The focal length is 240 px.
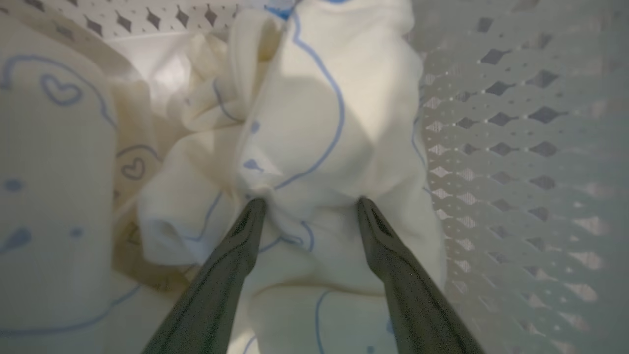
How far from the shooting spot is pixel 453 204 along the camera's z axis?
208 millimetres

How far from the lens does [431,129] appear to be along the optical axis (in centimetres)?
19.2

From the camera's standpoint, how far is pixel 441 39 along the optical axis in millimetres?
174

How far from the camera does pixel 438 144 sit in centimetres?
19.5

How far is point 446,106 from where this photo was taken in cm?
18.7

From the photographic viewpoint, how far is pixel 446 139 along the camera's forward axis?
0.194m

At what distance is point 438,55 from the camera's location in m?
0.177

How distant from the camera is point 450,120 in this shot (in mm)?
195
